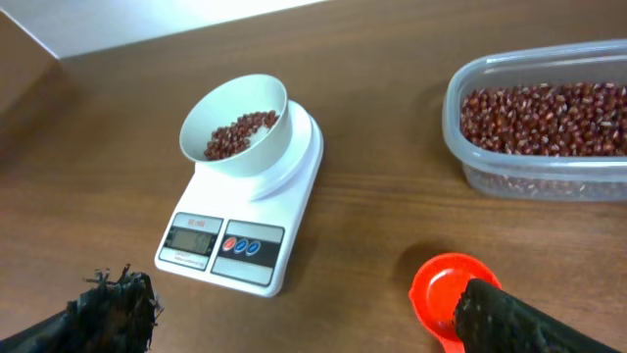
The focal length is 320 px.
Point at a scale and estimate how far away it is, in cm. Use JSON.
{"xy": [229, 236], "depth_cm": 31.8}
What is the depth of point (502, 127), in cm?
25.4
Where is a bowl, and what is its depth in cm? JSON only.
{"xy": [253, 93], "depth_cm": 36.1}
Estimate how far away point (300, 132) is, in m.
0.34
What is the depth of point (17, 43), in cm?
82.5
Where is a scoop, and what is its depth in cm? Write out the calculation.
Pixel: (445, 274)
Endpoints: (429, 332), (471, 258)
Apparent size = √((471 - 429)² + (332 - 258)²) = 85 px
True size ≈ 5.8 cm
Depth = focal length · true size / apparent size = 320 · 5.8 / 85 = 21.8 cm
